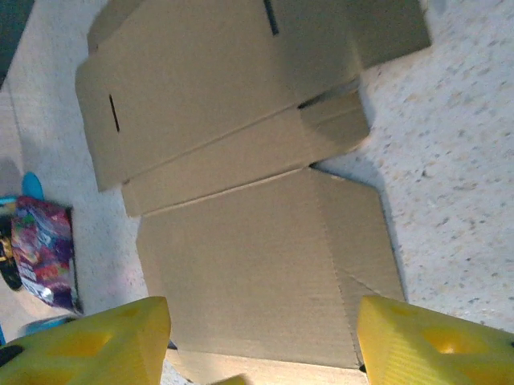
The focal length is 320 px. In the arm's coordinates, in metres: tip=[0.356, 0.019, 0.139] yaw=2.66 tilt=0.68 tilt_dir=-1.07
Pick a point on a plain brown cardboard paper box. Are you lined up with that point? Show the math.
Plain brown cardboard paper box: at (265, 252)
Spot straight below the gripper: (376, 232)
Offset right in the image ≈ -0.085 m
Offset up in the image ≈ -0.026 m
Image right, in the arm's axes = (cos(yaw), sin(yaw)) = (cos(2.66), sin(2.66)) = (-0.886, 0.463)
Image up, in the arm's axes = (-sin(yaw), cos(yaw)) = (-0.463, -0.886)
Move = offset right · image right + offset up · image up = -0.085 · (-0.886, 0.463) + (-0.026) · (-0.463, -0.886) = (0.087, -0.016) m
Goal = tip + move = (0.356, 0.019) + (0.087, -0.016) = (0.443, 0.003) m
Length of the move = √(0.087² + (-0.016)²) = 0.088 m
Lined up (within 0.02 m)? 0.088 ≥ 0.02, so no
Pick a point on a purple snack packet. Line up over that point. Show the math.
Purple snack packet: at (42, 224)
Spot straight below the gripper: (376, 232)
Offset right in the image ≈ -0.417 m
Offset up in the image ≈ -0.033 m (as if seen from straight overhead; perspective puts the point's pixel above the landing spot)
Image right, in the arm's axes = (cos(yaw), sin(yaw)) = (cos(2.66), sin(2.66)) = (-0.886, 0.463)
Image up, in the arm's axes = (-sin(yaw), cos(yaw)) = (-0.463, -0.886)
Move = offset right · image right + offset up · image up = -0.417 · (-0.886, 0.463) + (-0.033) · (-0.463, -0.886) = (0.385, -0.164) m
Goal = tip + move = (0.356, 0.019) + (0.385, -0.164) = (0.741, -0.145) m
Length of the move = √(0.385² + (-0.164)²) = 0.418 m
Already lined up (within 0.02 m)? 0.418 ≥ 0.02, so no
